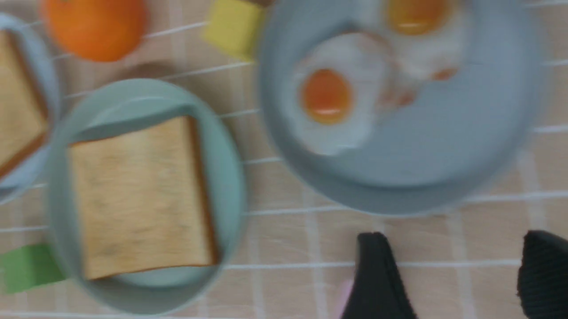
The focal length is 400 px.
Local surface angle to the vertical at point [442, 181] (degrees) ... 61
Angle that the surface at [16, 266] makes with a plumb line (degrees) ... 87
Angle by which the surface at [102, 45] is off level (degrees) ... 75
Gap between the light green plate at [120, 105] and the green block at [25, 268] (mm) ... 10
